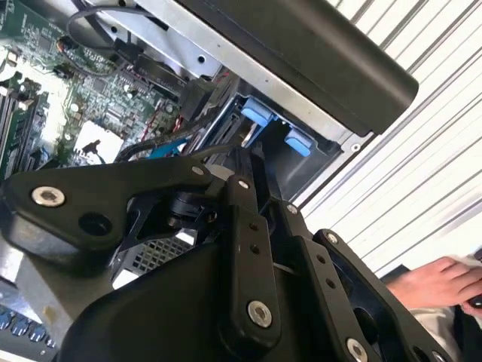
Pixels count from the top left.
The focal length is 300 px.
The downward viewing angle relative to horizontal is 56°.
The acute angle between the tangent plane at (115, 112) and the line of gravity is 87°.
